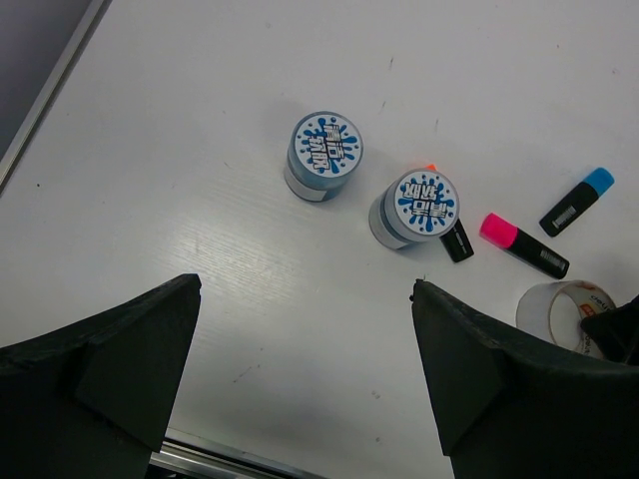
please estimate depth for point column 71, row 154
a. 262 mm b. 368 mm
b

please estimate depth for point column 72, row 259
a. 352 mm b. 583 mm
a

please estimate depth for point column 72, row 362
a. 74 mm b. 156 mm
a

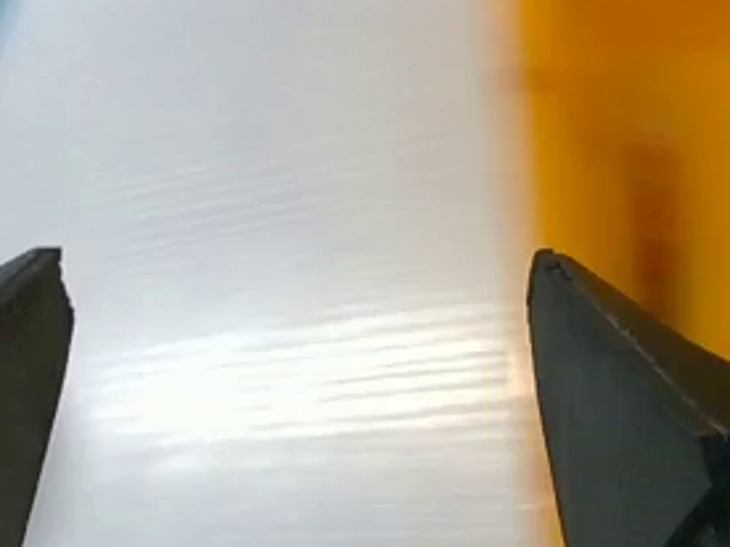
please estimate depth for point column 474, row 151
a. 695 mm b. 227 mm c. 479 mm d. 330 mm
d

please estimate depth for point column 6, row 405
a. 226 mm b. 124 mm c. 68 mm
b

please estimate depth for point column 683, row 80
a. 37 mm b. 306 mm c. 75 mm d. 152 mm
b

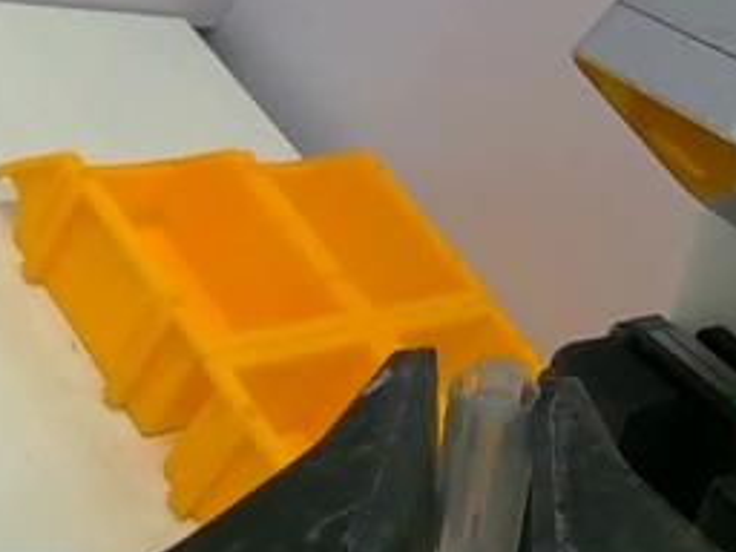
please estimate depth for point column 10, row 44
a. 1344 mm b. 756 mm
b

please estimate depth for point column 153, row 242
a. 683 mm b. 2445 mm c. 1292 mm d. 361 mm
a

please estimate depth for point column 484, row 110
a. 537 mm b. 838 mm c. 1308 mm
b

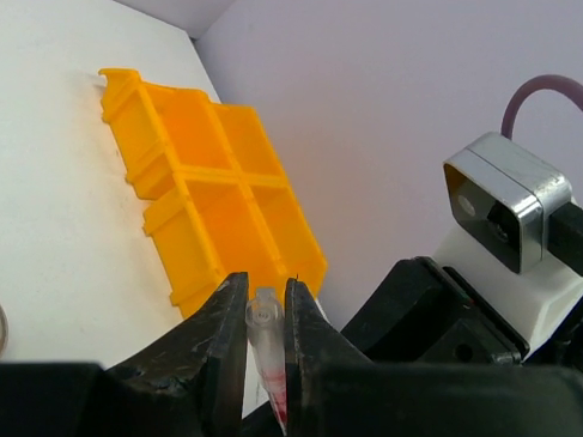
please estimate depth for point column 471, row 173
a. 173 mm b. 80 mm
a

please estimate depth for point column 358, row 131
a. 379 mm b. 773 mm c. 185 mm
b

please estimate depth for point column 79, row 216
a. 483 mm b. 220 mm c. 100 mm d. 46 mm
a

